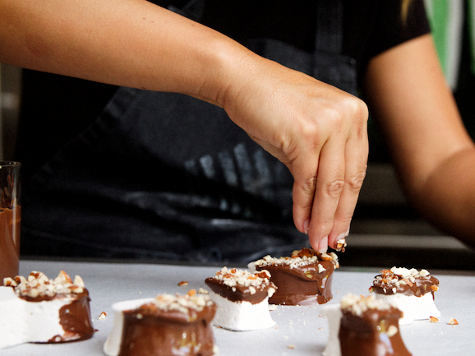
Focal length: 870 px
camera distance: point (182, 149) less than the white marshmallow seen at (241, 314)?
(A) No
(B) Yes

(A)

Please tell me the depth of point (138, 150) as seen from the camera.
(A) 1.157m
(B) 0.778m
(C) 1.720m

(B)

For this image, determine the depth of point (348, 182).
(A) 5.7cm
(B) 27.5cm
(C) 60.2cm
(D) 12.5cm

(C)

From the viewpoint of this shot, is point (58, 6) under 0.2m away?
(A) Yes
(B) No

(B)

